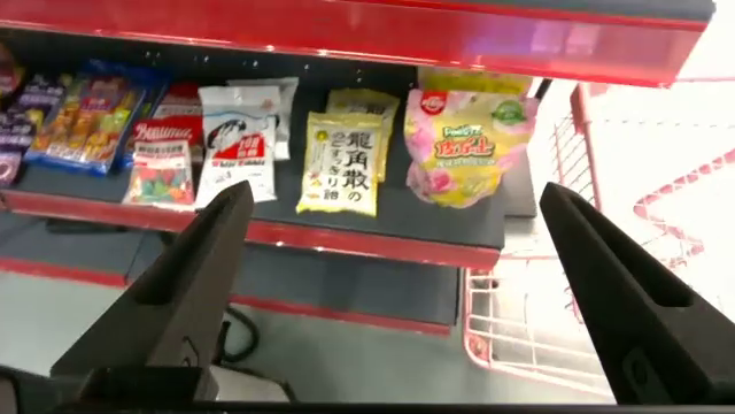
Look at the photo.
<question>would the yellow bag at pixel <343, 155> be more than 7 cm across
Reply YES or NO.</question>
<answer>YES</answer>
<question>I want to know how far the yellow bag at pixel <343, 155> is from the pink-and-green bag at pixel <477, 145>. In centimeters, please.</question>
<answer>23.7 cm</answer>
